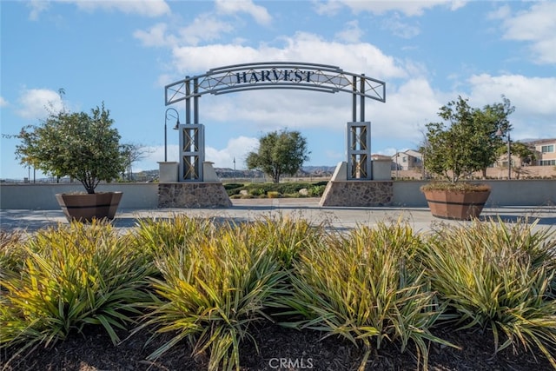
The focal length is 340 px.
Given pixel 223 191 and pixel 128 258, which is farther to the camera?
pixel 223 191

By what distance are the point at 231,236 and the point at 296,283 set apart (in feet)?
2.52

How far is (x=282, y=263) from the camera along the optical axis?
10.5 feet

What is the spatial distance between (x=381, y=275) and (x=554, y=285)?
1.95 m

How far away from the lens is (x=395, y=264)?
2.76 metres

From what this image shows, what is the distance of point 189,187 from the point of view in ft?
42.7

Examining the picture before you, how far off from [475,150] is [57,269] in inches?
402

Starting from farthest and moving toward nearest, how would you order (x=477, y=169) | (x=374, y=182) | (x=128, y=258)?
(x=374, y=182)
(x=477, y=169)
(x=128, y=258)

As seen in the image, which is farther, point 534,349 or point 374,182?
point 374,182

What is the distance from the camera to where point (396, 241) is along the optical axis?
3.57 meters

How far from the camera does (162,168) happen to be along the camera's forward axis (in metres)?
13.1

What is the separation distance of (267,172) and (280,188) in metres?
8.01

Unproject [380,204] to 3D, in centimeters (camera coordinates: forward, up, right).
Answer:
(1312, -74, 395)

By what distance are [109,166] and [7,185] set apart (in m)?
8.05

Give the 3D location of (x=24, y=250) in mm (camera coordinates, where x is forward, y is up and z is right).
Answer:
(3541, -680, -2643)

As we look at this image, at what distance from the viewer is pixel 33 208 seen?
1373 cm

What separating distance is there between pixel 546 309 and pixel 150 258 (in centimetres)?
356

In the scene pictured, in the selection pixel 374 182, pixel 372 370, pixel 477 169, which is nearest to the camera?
pixel 372 370

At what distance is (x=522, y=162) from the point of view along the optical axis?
143 feet

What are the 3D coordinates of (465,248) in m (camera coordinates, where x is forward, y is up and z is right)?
(3.17, -0.59, 1.75)

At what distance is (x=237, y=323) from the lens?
8.02 feet

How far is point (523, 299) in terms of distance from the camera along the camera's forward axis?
8.70 ft

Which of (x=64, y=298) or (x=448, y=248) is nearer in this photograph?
(x=64, y=298)
